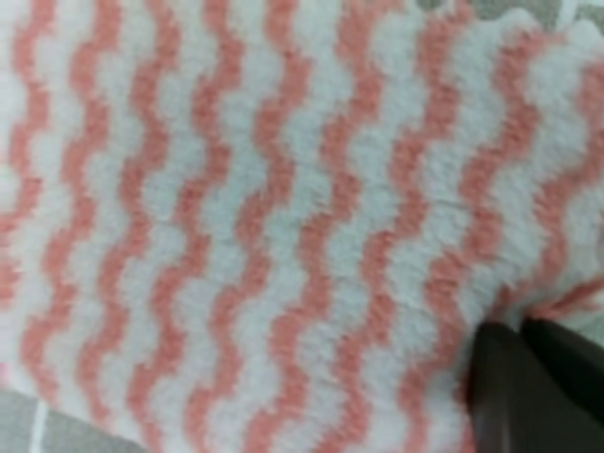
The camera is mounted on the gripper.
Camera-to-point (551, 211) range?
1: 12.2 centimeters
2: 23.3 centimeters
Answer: 1: 12.2 centimeters
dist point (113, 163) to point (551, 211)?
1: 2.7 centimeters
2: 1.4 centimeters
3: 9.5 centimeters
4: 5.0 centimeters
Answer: 3: 9.5 centimeters
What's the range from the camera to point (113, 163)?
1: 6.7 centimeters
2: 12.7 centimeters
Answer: 2: 12.7 centimeters
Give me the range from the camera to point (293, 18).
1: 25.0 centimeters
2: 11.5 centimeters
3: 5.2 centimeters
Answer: 2: 11.5 centimeters
